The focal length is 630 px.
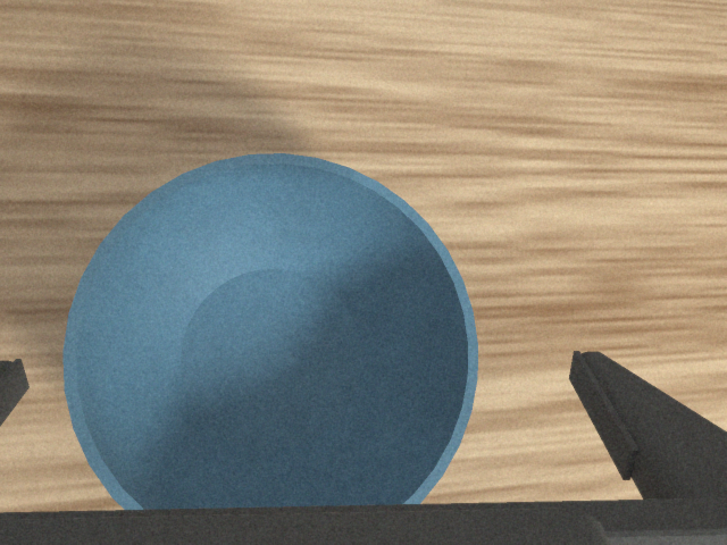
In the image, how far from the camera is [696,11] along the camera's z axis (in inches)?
10.67

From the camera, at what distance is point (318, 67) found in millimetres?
227

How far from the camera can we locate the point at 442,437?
17.2 centimetres

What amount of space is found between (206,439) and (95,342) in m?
0.046

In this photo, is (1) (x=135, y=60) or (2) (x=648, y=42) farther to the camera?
(2) (x=648, y=42)

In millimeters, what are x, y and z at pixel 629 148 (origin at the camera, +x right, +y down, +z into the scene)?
(106, -50, 250)

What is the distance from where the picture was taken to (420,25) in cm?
24.0

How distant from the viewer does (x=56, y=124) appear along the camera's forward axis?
20.3 centimetres

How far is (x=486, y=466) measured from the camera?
212mm

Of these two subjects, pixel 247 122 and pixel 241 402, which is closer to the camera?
pixel 241 402

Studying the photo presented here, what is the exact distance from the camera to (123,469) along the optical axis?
15.6 centimetres

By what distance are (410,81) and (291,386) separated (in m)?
0.120

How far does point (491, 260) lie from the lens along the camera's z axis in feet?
0.744

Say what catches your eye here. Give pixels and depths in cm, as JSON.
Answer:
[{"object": "bowl", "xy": [270, 343], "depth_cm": 20.0}]

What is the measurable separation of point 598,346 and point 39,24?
224mm

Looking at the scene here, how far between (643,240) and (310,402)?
143 mm

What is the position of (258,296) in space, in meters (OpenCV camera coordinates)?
(-0.034, 0.008, 0.202)

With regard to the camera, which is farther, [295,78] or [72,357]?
[295,78]
